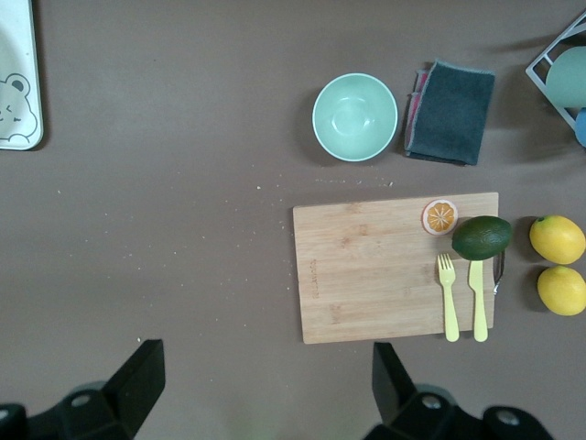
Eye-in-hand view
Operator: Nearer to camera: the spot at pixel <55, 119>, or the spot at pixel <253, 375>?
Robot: spot at pixel <55, 119>
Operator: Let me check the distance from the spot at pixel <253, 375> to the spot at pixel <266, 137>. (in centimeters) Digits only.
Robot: 42
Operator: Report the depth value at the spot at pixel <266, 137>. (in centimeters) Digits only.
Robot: 55
